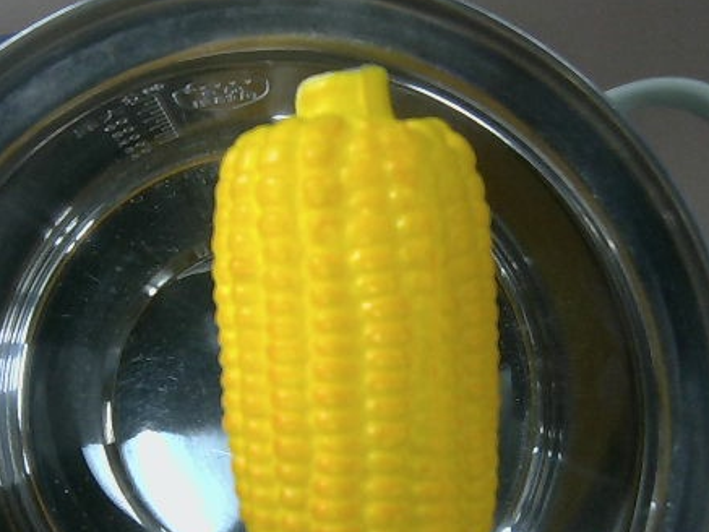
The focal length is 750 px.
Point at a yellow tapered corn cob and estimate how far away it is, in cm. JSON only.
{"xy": [357, 273], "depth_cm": 11.8}
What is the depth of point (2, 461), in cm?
24.6
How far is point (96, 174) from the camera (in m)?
0.234
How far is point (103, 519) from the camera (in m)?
0.279
